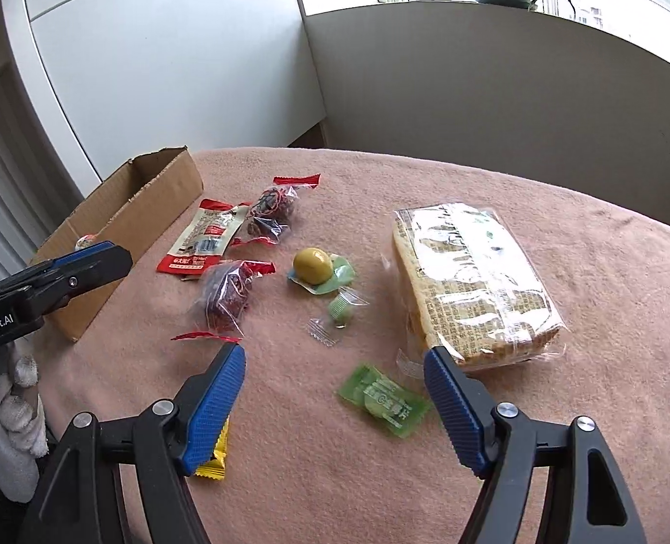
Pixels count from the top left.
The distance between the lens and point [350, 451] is 0.14 m.
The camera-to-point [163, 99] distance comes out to 0.39 m.
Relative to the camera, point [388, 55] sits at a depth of 0.58 m.
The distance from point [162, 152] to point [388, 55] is 0.56 m.
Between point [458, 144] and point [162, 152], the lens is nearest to point [162, 152].
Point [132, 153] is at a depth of 0.38 m.
